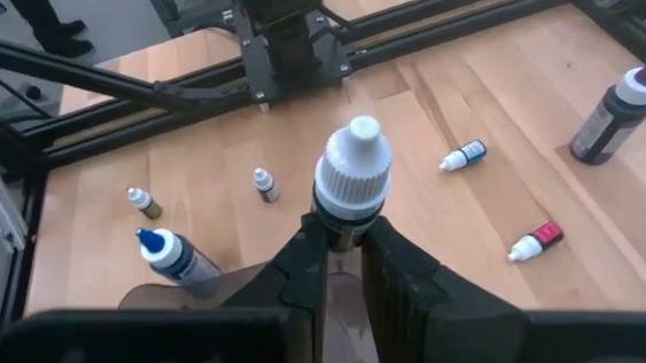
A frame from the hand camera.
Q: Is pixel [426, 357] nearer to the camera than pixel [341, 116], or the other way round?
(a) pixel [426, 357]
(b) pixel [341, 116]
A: a
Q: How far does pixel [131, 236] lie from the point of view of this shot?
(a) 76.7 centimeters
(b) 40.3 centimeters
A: b
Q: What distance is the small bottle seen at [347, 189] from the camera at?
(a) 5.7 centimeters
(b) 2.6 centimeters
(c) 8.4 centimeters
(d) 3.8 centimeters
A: c
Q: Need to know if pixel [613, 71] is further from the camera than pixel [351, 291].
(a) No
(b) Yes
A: b
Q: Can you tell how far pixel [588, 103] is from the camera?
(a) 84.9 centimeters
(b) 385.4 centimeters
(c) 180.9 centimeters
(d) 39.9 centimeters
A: d
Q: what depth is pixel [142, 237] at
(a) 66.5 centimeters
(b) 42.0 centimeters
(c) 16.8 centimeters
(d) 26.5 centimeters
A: d
